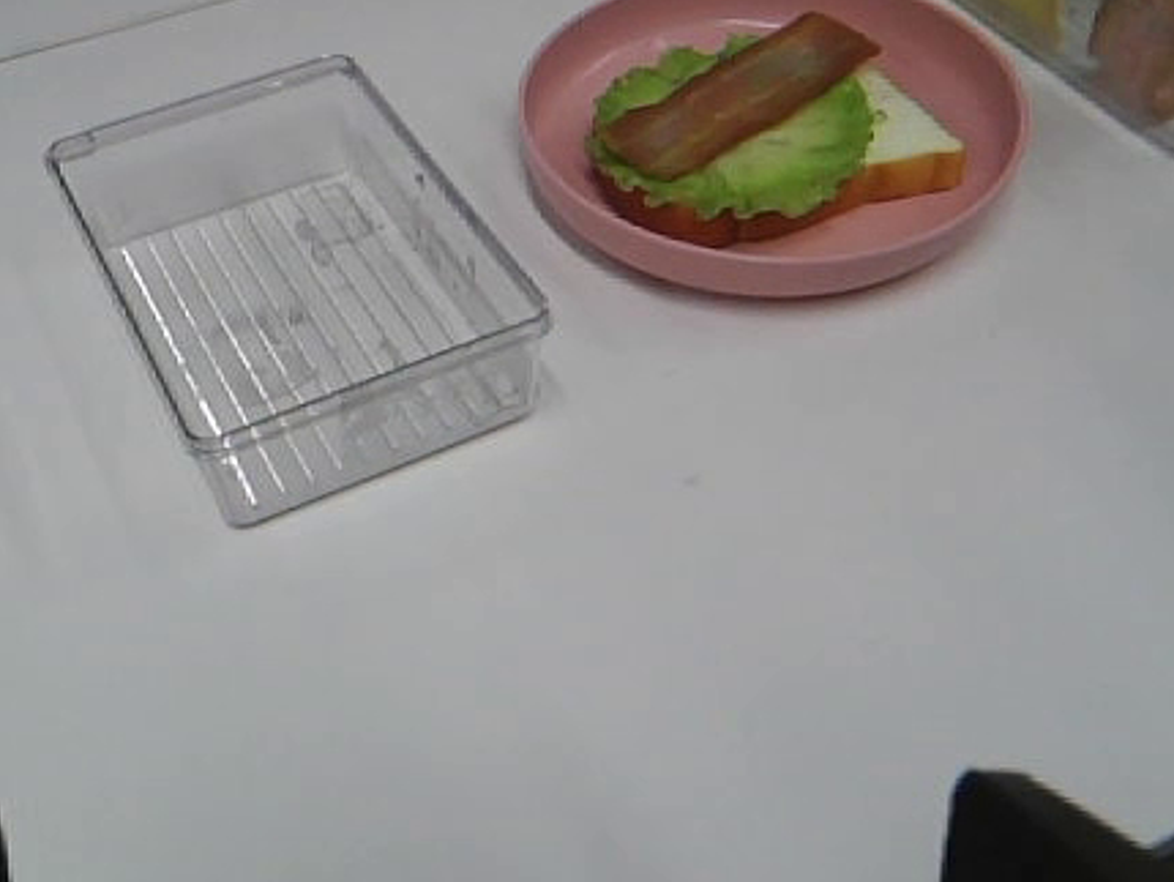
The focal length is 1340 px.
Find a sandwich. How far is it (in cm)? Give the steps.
Location: (752, 140)
Edge pixels: (596, 179), (906, 91)
Apparent size = √((906 - 596)² + (179 - 91)²) = 322 px
Actual size ≈ 14.0 cm
Depth = focal length · actual size / apparent size = 1340 · 14.0 / 322 = 58.3 cm
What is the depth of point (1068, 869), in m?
0.099
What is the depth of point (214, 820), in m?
0.397
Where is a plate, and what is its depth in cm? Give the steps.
Location: (940, 58)
Edge pixels: (522, 132), (1027, 132)
Apparent size = 1027 - 522 = 505 px
Actual size ≈ 20.4 cm
Depth = focal length · actual size / apparent size = 1340 · 20.4 / 505 = 54.1 cm
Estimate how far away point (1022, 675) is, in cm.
41.6
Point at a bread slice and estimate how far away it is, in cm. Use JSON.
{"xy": [915, 157], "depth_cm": 54.6}
